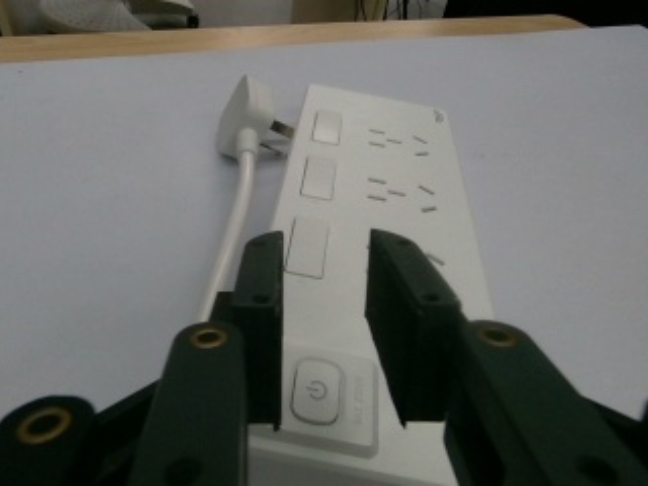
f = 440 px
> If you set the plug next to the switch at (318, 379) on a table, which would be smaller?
switch
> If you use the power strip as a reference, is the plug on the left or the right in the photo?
left
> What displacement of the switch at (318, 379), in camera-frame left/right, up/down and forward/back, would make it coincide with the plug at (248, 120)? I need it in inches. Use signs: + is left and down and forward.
[1.1, -4.0, 3.7]
